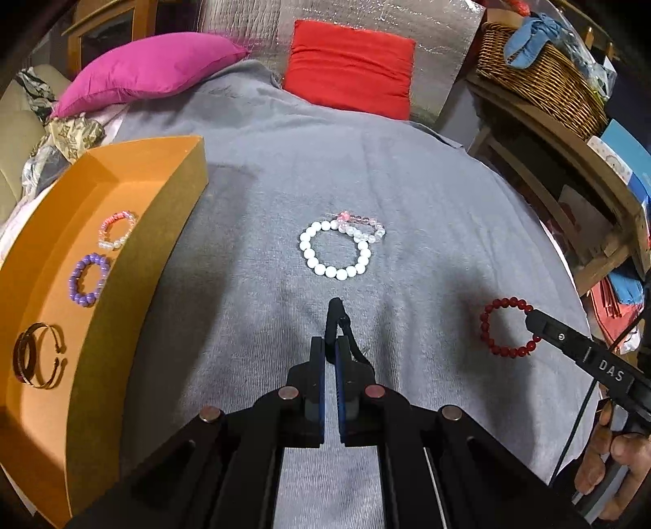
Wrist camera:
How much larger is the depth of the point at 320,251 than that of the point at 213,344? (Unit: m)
Approx. 0.063 m.
